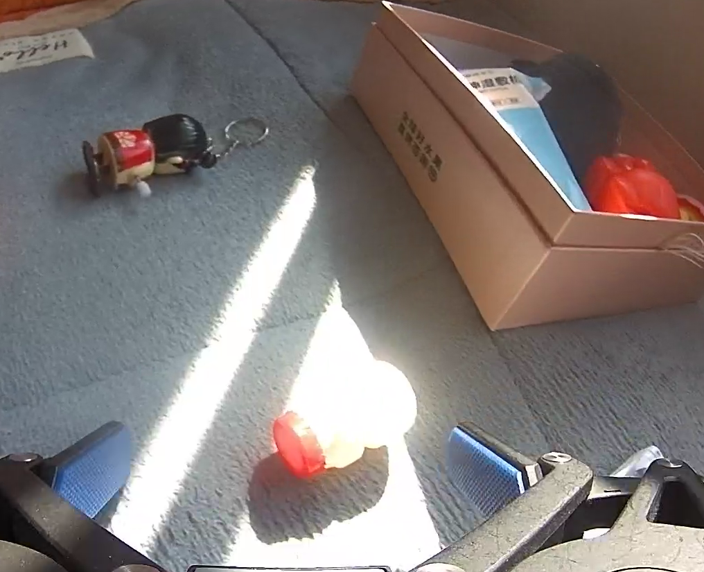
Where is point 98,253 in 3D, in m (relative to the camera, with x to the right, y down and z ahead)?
(-0.106, -0.014, 0.199)

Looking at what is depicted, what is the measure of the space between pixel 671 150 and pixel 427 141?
0.20 m

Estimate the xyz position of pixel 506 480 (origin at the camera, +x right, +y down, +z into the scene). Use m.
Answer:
(0.035, 0.042, 0.104)

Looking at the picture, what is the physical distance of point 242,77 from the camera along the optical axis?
12.73 inches

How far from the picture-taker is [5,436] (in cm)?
13.7

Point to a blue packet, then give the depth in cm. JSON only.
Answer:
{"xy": [515, 114], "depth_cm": 25.0}

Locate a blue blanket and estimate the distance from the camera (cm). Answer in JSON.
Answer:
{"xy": [23, 343], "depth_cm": 16.1}

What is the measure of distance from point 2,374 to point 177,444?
2.74 inches

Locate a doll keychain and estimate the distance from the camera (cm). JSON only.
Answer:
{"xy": [154, 152], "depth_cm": 22.8}

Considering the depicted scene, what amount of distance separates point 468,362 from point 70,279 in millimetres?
168

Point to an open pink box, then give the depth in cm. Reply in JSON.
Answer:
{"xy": [515, 232], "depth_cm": 20.4}

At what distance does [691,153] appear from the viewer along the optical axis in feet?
1.48

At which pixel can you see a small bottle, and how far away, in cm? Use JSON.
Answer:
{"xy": [341, 423], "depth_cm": 15.6}

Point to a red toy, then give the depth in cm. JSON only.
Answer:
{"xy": [632, 187], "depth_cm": 24.0}

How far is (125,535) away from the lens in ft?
0.43

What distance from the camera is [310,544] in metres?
0.15

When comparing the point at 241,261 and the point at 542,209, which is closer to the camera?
the point at 542,209

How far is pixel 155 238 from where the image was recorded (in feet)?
0.70

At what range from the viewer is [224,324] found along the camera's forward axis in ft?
0.64

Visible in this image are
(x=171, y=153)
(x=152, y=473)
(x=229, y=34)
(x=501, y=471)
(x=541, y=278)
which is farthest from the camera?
(x=229, y=34)

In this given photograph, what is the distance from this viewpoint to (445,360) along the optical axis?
0.21 metres

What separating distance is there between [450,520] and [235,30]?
0.37 m
